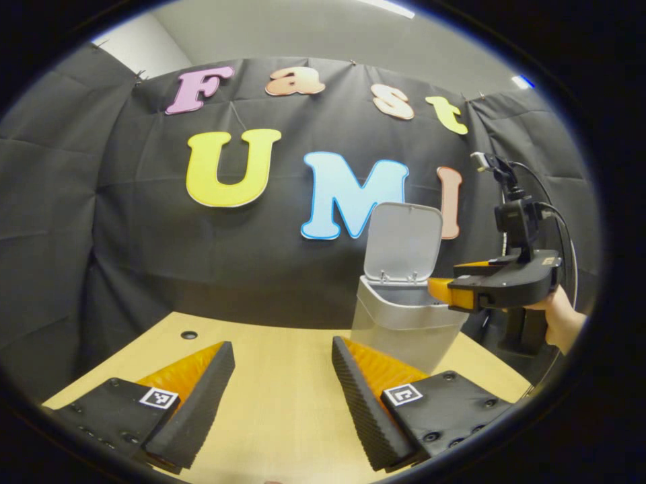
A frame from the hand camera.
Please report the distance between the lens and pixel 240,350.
54.4 centimetres.
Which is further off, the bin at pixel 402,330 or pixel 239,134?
Pixel 239,134.
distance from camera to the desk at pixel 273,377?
44.3 centimetres.
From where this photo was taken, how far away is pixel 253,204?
68.7 centimetres.
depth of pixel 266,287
72.6 centimetres.
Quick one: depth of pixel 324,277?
75.2 centimetres.
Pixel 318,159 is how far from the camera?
70.8 centimetres.
